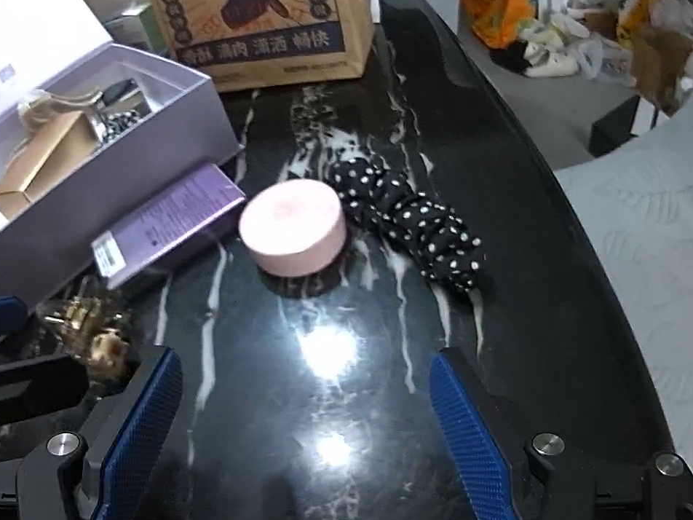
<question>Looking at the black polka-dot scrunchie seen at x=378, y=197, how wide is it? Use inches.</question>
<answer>1.1</answer>
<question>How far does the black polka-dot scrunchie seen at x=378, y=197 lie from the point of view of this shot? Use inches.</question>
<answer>8.3</answer>
